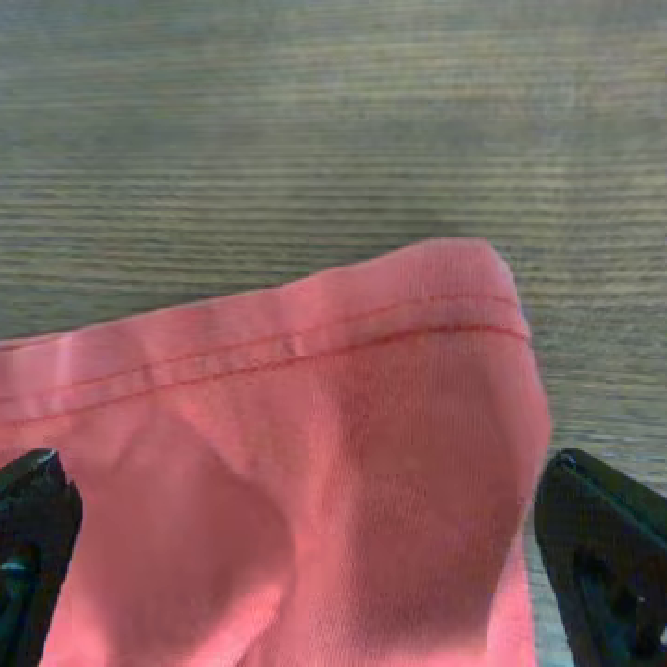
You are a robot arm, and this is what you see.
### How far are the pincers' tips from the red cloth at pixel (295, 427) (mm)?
About 41 mm from the red cloth at pixel (295, 427).

